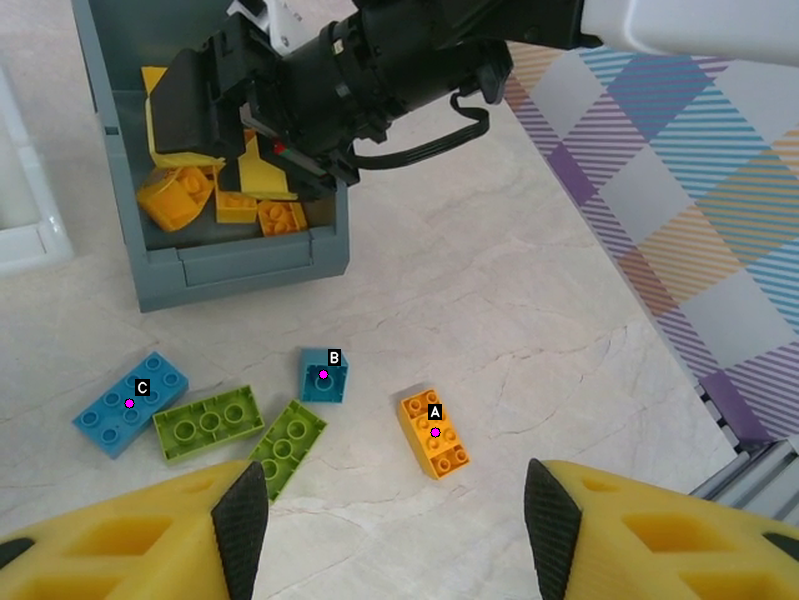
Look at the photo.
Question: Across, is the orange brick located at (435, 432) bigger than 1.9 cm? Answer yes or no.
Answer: Yes.

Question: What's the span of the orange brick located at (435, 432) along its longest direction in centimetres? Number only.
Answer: 6.2

